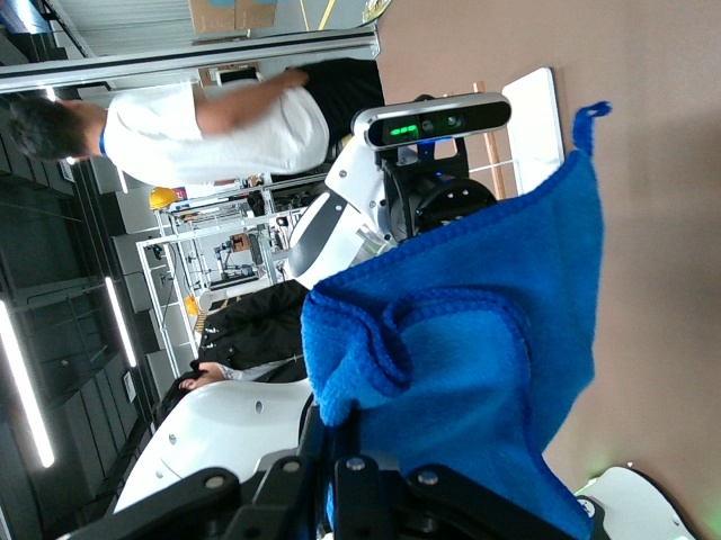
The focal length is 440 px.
<question>How far into the scene is the towel near x=473, y=384, counting from the camera?
1) 706 millimetres
2) 161 millimetres
3) 337 millimetres
4) 1479 millimetres</question>
<answer>2</answer>
<question>depth from camera for the surface at x=640, y=464
1) 348 millimetres
2) 629 millimetres</question>
<answer>2</answer>
<question>Tell me the distance from the viewpoint to the surface at x=404, y=137.
1) 301 millimetres
2) 450 millimetres
3) 673 millimetres
4) 1006 millimetres</question>
<answer>1</answer>
<question>Determine the distance from the surface at x=607, y=290 to the towel near x=473, y=384.
1) 259 millimetres
2) 542 millimetres
3) 1134 millimetres
4) 2372 millimetres</question>
<answer>2</answer>
